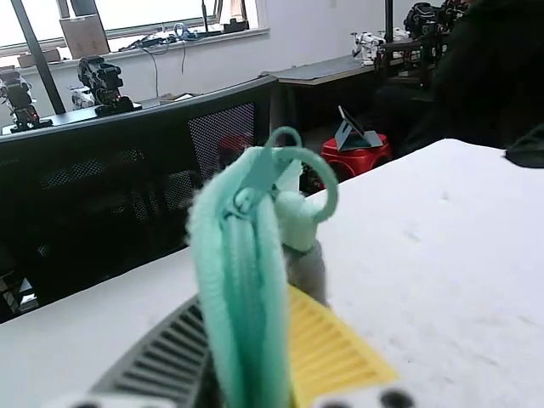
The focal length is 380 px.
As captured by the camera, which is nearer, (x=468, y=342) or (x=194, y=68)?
(x=468, y=342)

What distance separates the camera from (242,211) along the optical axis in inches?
3.91

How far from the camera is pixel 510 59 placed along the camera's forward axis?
106.7 cm

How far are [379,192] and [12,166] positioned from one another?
1.655 ft

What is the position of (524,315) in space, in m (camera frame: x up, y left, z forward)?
(-0.093, -0.209, 0.319)

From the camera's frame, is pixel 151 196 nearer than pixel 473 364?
No

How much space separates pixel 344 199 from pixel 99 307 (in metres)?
0.354

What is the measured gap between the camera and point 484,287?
1.174ft

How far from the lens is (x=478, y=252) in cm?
40.7

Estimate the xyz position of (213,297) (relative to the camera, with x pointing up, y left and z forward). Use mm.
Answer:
(-22, 14, 90)

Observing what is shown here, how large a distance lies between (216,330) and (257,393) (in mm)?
17

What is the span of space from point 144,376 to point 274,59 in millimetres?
2407

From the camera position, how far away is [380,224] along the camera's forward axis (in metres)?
0.491

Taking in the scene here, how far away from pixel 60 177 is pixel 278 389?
0.556m

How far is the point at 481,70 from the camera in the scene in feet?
3.690

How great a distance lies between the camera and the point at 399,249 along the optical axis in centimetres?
43.8

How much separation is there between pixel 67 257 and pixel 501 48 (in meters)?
1.184

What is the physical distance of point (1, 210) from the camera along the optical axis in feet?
1.776

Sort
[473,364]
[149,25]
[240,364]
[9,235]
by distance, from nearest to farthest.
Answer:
[240,364]
[473,364]
[9,235]
[149,25]

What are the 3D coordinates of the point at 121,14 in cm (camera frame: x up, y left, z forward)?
(96.8, 77.0, 196.8)

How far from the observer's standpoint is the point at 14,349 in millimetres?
405

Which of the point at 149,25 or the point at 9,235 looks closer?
the point at 9,235

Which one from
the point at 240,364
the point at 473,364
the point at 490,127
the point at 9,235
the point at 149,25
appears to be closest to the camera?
the point at 240,364
